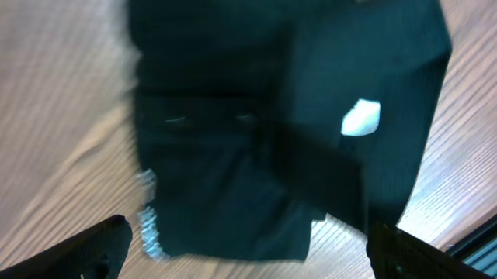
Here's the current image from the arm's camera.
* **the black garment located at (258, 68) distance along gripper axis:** 13.2 cm
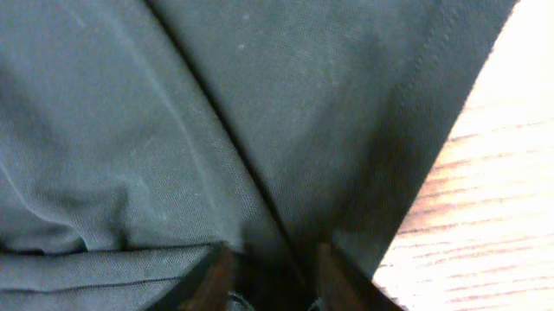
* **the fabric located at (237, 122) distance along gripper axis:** 3.6 cm
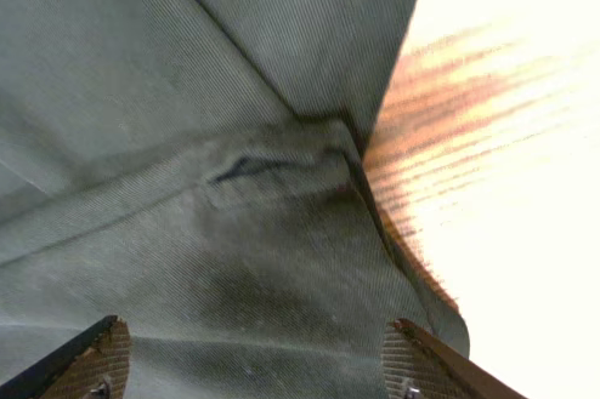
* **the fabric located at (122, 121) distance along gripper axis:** 7.0 cm
